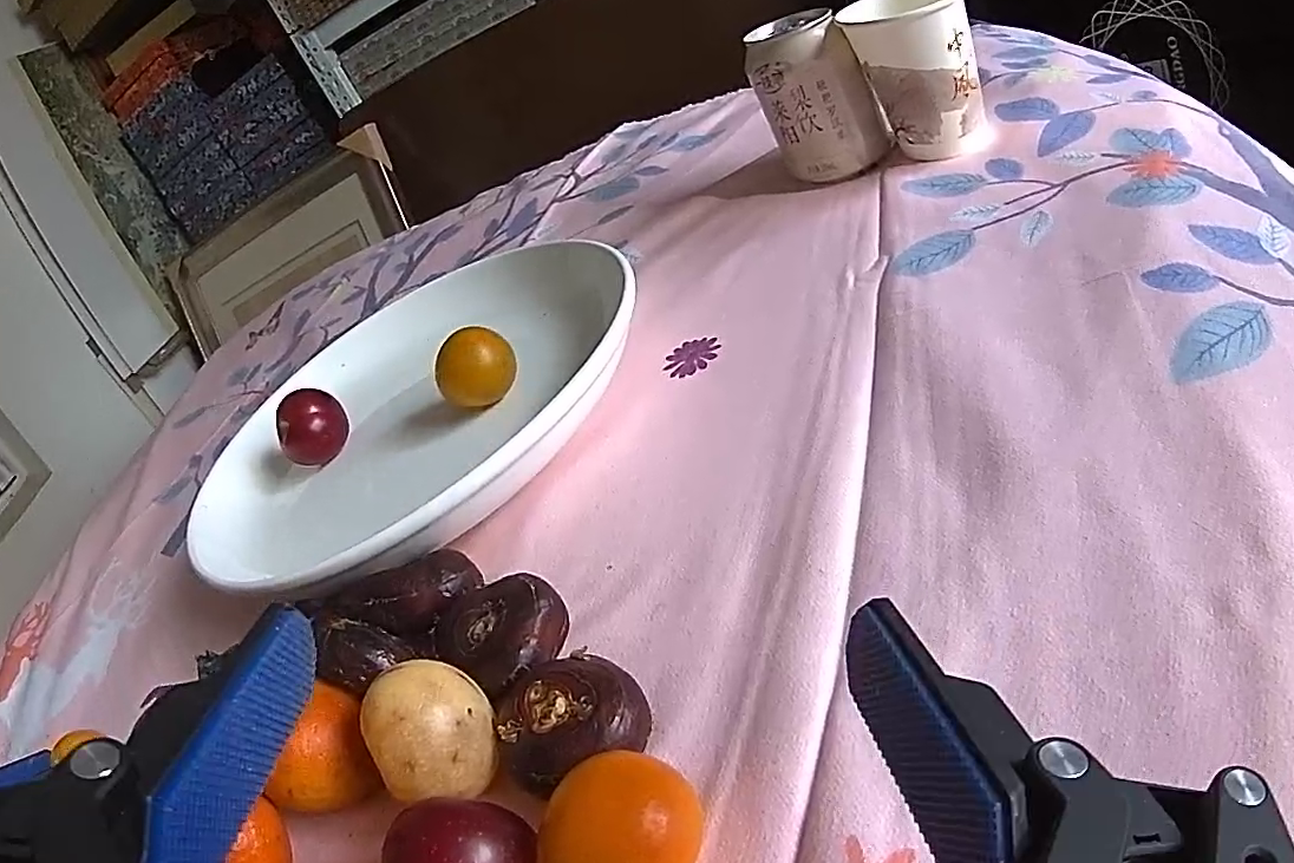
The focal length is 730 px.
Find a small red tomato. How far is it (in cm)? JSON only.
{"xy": [313, 424], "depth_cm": 36.1}
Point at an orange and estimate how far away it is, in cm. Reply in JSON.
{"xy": [621, 835], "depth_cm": 12.8}
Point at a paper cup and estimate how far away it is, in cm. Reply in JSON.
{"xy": [909, 36], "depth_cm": 29.0}
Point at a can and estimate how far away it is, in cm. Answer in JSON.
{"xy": [804, 72], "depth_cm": 33.9}
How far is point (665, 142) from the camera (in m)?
0.55
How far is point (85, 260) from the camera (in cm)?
132.4
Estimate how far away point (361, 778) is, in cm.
18.8
